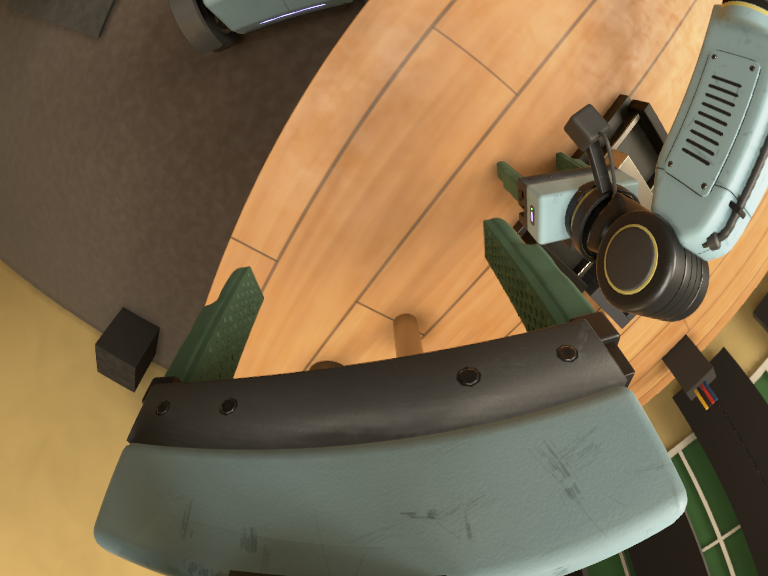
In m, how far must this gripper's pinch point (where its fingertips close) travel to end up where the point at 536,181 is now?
0.196

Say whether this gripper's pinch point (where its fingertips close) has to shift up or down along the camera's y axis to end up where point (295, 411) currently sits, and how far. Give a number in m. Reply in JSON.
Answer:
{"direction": "down", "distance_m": 0.037}

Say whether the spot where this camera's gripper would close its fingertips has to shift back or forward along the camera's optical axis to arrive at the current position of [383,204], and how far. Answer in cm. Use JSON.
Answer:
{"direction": "forward", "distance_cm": 22.2}

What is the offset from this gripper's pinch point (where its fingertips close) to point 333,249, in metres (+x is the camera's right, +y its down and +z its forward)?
(-0.054, -0.035, 0.252)

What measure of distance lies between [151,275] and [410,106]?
4.908ft

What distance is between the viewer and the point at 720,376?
1.570m

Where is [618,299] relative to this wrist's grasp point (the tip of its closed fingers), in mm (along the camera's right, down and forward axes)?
(159, 20, 22)

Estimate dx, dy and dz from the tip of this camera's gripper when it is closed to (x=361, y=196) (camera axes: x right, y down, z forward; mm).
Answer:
(-18, -92, 215)

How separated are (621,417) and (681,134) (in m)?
0.205

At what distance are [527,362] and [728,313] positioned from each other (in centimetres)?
102.9

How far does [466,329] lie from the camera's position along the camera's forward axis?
0.491m

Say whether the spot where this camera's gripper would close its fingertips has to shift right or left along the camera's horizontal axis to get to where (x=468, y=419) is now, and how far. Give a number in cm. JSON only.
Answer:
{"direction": "right", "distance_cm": 2.2}

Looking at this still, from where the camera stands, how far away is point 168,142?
3.189 ft

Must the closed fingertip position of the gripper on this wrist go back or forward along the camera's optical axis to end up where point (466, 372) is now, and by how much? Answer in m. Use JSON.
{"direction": "back", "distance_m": 0.092}

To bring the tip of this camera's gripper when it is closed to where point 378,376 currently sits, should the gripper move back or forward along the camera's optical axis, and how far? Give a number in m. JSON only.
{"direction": "back", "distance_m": 0.088}

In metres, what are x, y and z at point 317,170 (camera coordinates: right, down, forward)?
(-0.074, -0.131, 0.347)

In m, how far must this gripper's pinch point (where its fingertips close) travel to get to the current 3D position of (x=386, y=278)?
0.280

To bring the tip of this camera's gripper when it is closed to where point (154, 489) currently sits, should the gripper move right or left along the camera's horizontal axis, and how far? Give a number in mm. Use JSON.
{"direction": "left", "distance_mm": 37}

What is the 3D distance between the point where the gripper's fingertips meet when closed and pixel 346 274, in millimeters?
277

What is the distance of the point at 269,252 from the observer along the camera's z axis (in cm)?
40.1
